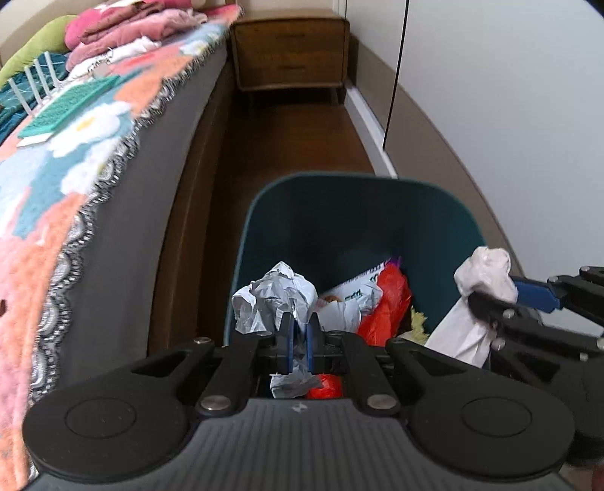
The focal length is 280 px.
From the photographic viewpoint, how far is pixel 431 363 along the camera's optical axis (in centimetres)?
7.8

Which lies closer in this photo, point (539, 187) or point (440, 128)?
point (539, 187)

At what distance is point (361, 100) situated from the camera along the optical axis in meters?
1.041

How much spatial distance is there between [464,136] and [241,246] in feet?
1.491

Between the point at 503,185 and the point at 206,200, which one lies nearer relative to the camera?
the point at 503,185

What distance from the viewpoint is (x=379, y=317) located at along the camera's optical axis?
24.3 centimetres

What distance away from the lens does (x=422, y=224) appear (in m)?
0.302

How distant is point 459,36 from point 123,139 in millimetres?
584

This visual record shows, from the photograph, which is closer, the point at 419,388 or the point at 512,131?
the point at 419,388

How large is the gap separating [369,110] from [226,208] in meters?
0.654

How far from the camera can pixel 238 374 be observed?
7.0 cm

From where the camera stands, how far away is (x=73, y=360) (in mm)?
175

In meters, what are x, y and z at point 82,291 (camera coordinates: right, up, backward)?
(-0.208, -0.037, -0.207)

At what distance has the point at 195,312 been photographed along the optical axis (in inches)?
18.60

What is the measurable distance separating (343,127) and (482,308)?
1088mm

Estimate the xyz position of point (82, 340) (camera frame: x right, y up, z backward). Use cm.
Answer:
(-20.5, -8.2, -19.5)

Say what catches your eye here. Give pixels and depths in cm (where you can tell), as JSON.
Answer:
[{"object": "crumpled grey paper wad", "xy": [274, 298], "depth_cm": 14.5}, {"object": "printed white bag", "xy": [355, 295]}, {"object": "teal trash bin", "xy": [340, 196], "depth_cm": 29.5}, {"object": "white wall", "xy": [510, 113], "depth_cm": 29.5}, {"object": "orange-red wrapper", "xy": [389, 302], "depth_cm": 25.9}]

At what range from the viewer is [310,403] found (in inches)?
2.38
